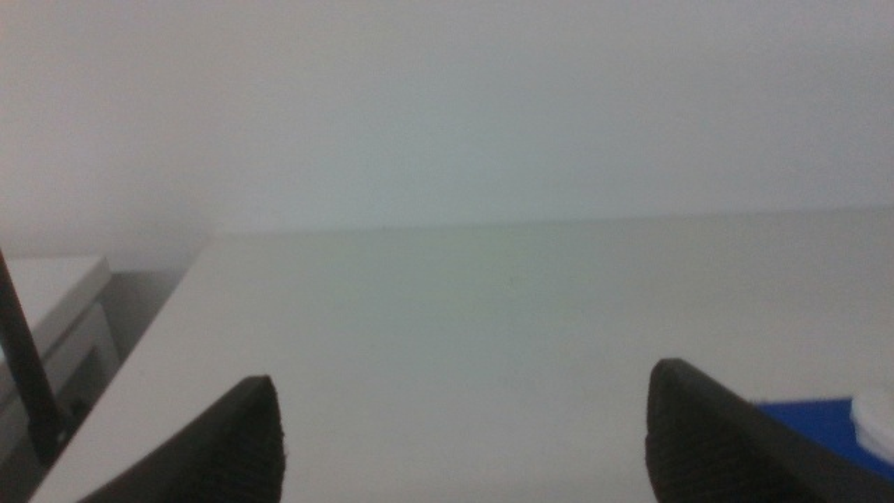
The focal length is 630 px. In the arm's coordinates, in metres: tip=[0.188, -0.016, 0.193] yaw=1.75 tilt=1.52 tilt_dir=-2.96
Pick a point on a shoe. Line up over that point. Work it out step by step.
Shoe: pixel (879, 418)
Spot straight below the gripper: below the image
Offset right in the image ~ 0.248 m
Offset up in the image ~ 0.203 m
Image right, in the arm's axes = (cos(yaw), sin(yaw)) = (cos(1.75), sin(1.75)) = (-0.178, 0.984)
Image up, in the arm's axes = (-sin(yaw), cos(yaw)) = (-0.984, -0.178)
Move = offset right * image right + offset up * image up = 0.248 * (-0.178, 0.984) + 0.203 * (-0.984, -0.178) = (-0.244, 0.208) m
Goal = tip + move = (0.188, -0.016) + (-0.244, 0.208) = (-0.056, 0.192) m
Length of the move = sqrt((-0.244)**2 + 0.208**2) = 0.321 m
Already lined up (within 0.02 m)? 0.321 >= 0.02, so no
